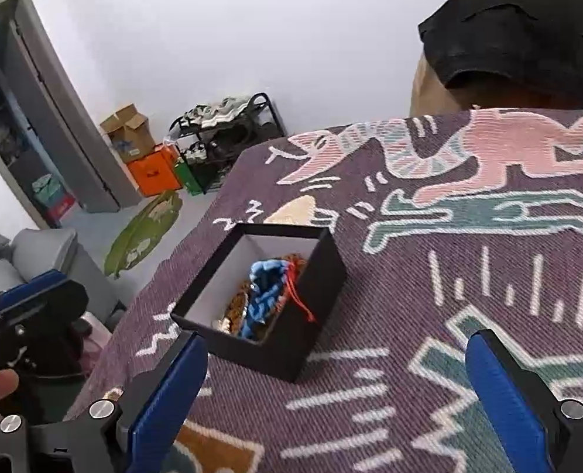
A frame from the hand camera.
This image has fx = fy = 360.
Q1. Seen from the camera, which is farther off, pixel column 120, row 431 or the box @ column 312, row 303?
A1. the box @ column 312, row 303

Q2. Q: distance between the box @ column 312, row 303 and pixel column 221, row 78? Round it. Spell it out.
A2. one hundred ninety-three centimetres

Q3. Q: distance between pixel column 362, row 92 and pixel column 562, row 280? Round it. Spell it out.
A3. one hundred sixty-four centimetres

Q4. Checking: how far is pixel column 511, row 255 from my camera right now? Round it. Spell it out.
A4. twenty-six centimetres

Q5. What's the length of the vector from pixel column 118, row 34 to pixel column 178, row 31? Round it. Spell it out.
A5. fifty-one centimetres

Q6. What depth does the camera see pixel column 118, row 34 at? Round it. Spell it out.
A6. one hundred eighty-eight centimetres

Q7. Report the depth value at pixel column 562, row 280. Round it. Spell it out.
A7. twenty-two centimetres

